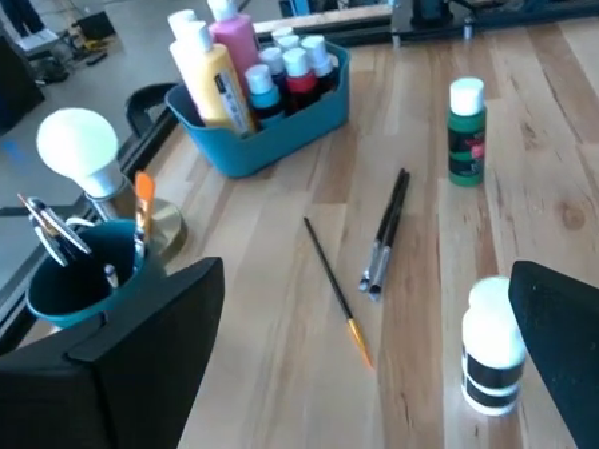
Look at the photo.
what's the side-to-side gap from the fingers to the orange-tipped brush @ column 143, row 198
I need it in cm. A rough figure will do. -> 12cm left
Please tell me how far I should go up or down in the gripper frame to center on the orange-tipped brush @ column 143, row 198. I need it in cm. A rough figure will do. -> 2cm down
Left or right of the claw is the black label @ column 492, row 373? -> right
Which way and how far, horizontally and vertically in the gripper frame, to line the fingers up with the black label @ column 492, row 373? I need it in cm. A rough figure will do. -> 8cm right, then 10cm down
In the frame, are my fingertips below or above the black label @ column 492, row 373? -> above
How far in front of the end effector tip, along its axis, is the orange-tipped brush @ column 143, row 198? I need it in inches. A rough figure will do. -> roughly 5in
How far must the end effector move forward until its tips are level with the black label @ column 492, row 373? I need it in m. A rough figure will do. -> roughly 0.09m
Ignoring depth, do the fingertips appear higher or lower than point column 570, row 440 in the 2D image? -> higher
